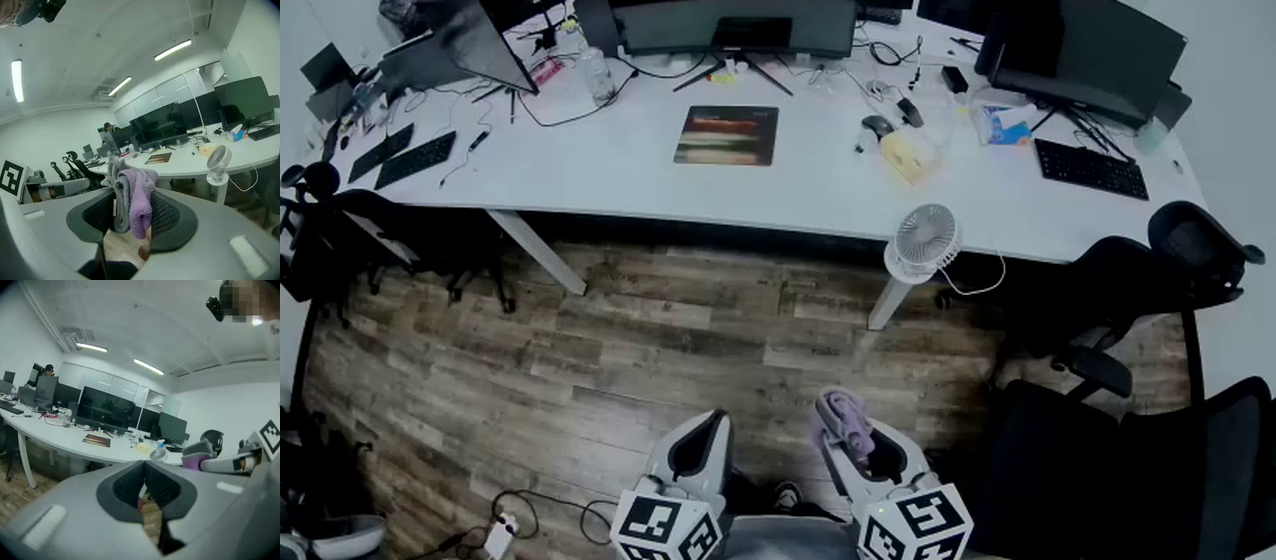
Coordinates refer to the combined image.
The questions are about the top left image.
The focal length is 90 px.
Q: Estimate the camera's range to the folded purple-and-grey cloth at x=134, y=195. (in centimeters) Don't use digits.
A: eight centimetres
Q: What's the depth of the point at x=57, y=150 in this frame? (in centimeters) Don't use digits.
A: two hundred thirty-nine centimetres
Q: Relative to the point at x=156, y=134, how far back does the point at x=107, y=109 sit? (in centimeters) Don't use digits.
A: three hundred forty-six centimetres
